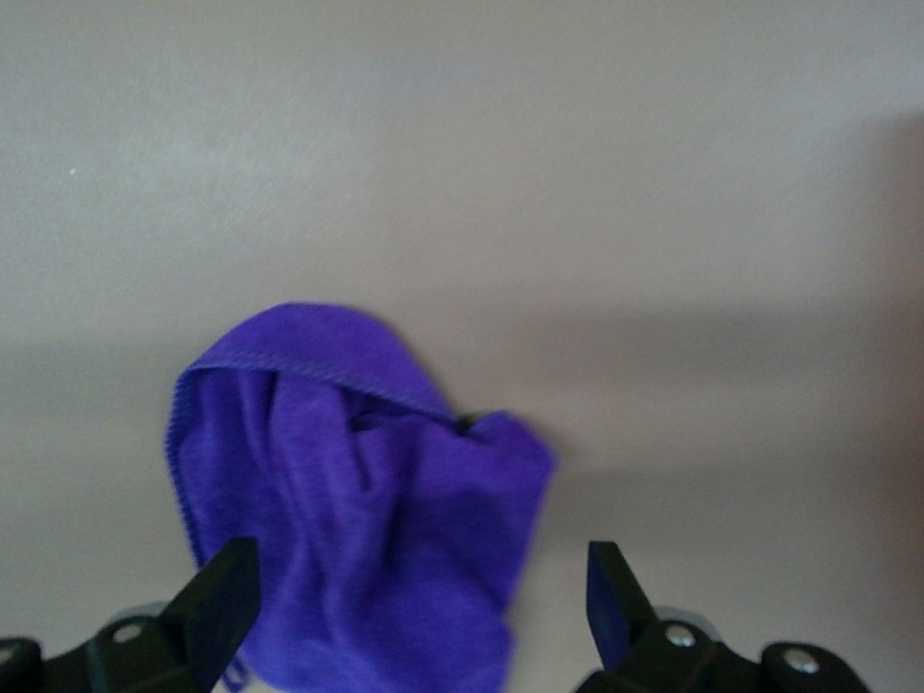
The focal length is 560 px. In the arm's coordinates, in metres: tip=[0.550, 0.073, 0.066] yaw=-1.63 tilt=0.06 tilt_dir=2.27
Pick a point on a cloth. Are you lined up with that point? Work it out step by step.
Cloth: pixel (390, 508)
Spot straight below the gripper: (441, 485)
Error right in the picture ≈ -0.019 m
Error up in the picture ≈ -0.006 m
Picture right, in the arm's axes = (cos(yaw), sin(yaw)) = (cos(-1.63), sin(-1.63)) = (-0.059, -0.998)
Picture up, in the arm's axes = (-sin(yaw), cos(yaw)) = (0.998, -0.059)
Move = error right × picture right + error up × picture up = -0.019 × (-0.059, -0.998) + (-0.006) × (0.998, -0.059) = (-0.005, 0.019) m
Goal = tip + move = (0.550, 0.073) + (-0.005, 0.019) = (0.545, 0.092) m
Distance to move = √((-0.005)² + 0.019²) = 0.01965 m
Lined up (within 0.02 m)? 0.01965 < 0.02, so yes
